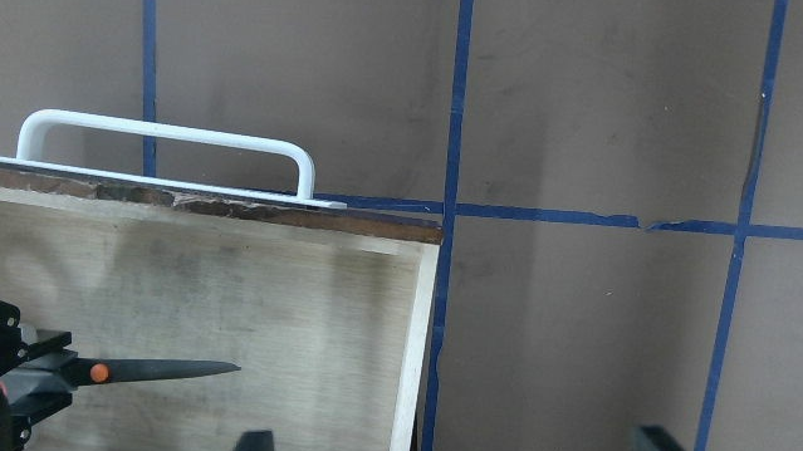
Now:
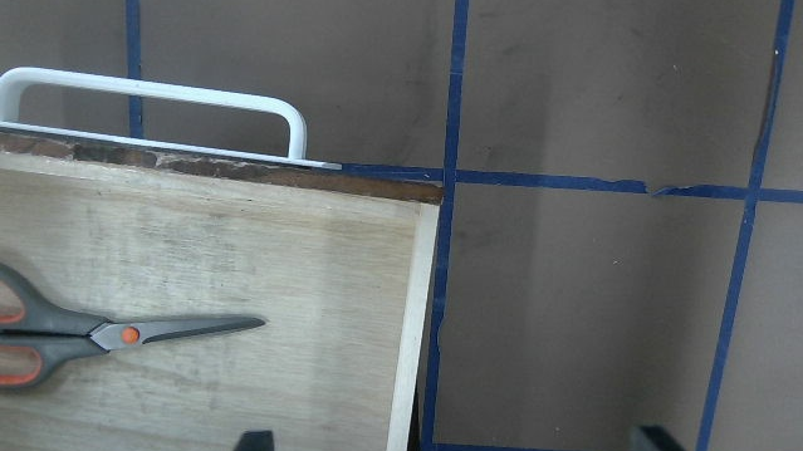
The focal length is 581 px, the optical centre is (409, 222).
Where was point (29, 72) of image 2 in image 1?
[53, 114]
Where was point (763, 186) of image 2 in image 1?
[752, 222]
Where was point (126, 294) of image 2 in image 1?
[138, 323]
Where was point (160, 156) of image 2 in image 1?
[176, 196]
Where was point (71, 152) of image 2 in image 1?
[93, 192]
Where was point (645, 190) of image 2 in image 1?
[637, 224]
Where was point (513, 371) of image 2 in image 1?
[510, 398]
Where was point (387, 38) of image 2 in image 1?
[391, 78]
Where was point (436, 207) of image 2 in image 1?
[437, 246]
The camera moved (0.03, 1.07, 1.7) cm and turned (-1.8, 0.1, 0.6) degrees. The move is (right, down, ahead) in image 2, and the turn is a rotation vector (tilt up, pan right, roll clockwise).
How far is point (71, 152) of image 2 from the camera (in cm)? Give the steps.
In image 1: (93, 192)
Lens distortion: small
With the camera's turn undone = (93, 192) rotated by (1.8, -0.1, -0.6) degrees = (91, 177)
Parallax in y = 177 - 152 = 25 px
Pixels from centre = 177 - 222 = -45 px
Depth = (focal length * move down - pixels from centre * move ahead) / parallax = (581 * 1.07 - (-45) * 1.7) / 25 = (621.67 - (-76.5)) / 25 = 698.17 / 25 = 27.9 cm
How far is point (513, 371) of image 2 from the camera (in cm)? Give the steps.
In image 1: (510, 398)
Lens distortion: small
With the camera's turn undone = (510, 398) rotated by (1.8, -0.1, -0.6) degrees = (510, 377)
Parallax in y = 377 - 371 = 6 px, too small to triangulate
Depth by eye ≈ 48.5 cm
